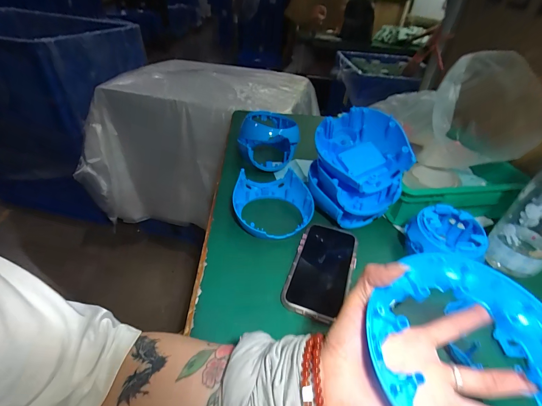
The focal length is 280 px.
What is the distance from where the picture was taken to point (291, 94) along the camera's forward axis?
1.126 meters

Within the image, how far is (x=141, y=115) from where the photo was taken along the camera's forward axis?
1101mm

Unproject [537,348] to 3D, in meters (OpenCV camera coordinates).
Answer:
(0.189, 0.104, 0.199)

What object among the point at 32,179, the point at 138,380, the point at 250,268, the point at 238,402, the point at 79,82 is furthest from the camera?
the point at 32,179

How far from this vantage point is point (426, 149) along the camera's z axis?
0.566 meters

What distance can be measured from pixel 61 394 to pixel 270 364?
166 mm

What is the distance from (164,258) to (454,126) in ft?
4.602

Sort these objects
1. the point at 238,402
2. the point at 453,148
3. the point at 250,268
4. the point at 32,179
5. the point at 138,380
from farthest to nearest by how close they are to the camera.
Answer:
the point at 32,179 > the point at 250,268 > the point at 453,148 > the point at 138,380 > the point at 238,402

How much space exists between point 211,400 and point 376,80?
1.799 metres

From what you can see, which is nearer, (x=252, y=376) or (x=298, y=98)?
(x=252, y=376)

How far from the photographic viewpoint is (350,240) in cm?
46.3

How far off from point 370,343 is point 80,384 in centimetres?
22.9

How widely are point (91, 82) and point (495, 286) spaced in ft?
5.093

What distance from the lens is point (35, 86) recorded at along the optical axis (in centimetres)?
113.2

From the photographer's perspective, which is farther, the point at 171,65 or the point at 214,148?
the point at 171,65

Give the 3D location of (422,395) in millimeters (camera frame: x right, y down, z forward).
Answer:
(101, 129, 188)

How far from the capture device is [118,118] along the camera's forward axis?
1167 mm

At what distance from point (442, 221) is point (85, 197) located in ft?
5.677

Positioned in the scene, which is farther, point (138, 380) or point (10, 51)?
point (10, 51)

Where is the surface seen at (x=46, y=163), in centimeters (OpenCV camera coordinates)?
(-113.0, -19.7, 141.4)

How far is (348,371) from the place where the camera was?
19.1cm

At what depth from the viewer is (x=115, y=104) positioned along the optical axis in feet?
3.607

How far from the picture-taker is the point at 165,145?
1.211m
